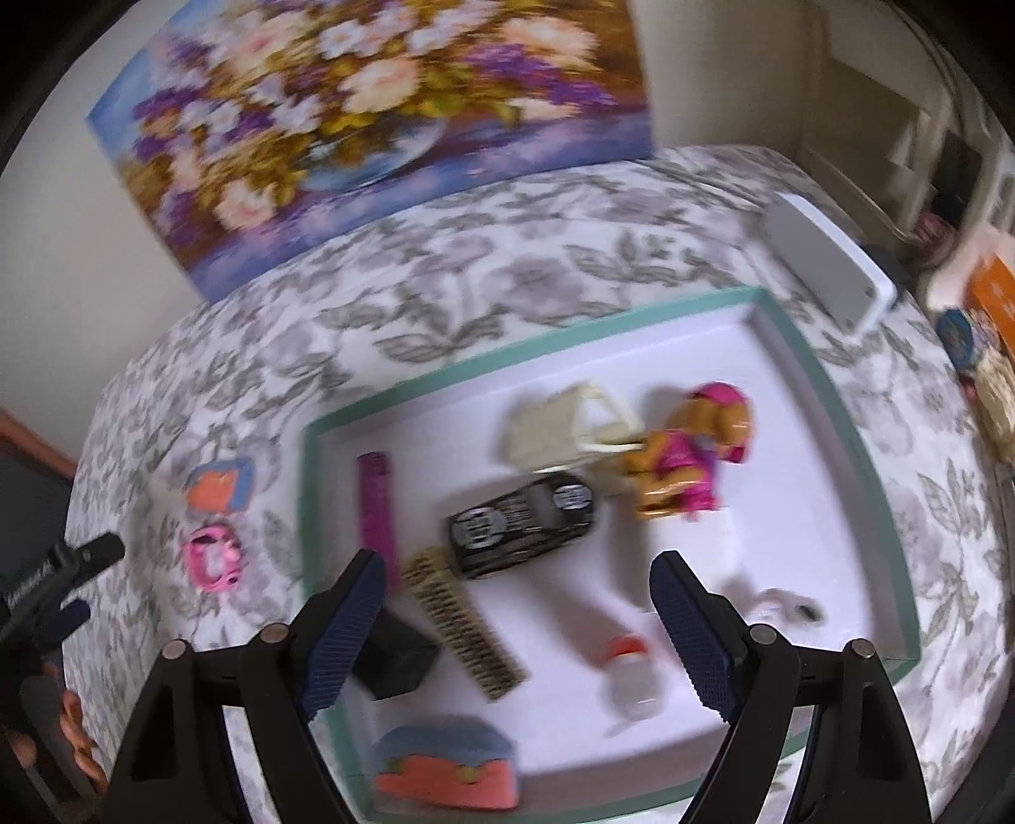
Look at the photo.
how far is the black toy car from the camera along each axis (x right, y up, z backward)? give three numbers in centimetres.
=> (-0.8, -3.8, -16.3)
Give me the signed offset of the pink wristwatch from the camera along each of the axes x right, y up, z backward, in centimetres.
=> (-20.9, -6.6, -21.4)
